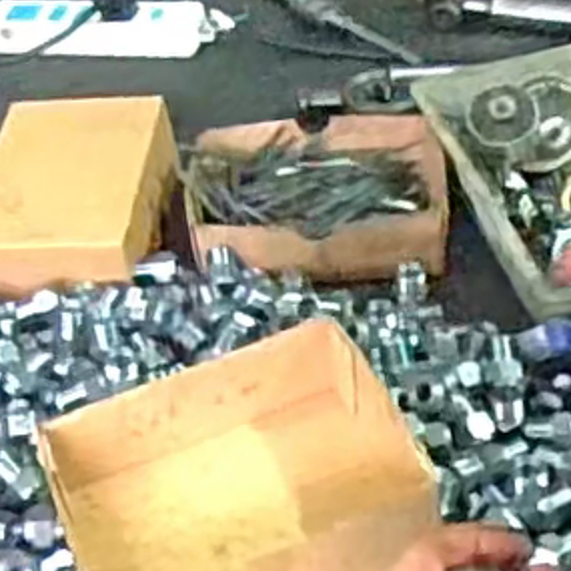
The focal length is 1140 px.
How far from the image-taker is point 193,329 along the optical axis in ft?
2.23

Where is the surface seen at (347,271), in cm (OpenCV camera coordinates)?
(4.0, -0.9, 73.7)

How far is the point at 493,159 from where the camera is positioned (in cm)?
79.9

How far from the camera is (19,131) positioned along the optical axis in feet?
2.65

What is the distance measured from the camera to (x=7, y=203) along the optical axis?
2.470ft

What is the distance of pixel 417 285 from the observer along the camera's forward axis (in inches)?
28.24

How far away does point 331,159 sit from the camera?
2.653 ft

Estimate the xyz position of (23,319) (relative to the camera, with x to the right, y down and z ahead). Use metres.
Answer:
(-0.165, 0.021, 0.712)

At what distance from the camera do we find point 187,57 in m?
0.99

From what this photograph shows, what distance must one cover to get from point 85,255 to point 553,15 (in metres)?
0.48

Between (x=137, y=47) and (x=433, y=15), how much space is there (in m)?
0.26

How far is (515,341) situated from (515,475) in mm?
87

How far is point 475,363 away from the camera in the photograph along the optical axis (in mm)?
637

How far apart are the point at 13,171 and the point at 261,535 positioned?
0.35 metres

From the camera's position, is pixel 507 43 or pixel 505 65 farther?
pixel 507 43

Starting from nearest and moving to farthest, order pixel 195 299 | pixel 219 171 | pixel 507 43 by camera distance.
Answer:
pixel 195 299 < pixel 219 171 < pixel 507 43

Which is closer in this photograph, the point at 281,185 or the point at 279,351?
the point at 279,351

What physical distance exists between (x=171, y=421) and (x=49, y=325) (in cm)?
17.4

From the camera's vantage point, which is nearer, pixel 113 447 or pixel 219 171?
pixel 113 447

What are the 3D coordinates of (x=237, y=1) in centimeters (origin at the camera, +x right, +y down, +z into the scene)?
(-4.4, -26.1, 103.1)

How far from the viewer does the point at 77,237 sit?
72.6 centimetres

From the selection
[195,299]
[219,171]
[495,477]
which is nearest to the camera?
[495,477]

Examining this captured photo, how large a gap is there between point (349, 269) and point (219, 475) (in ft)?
0.69
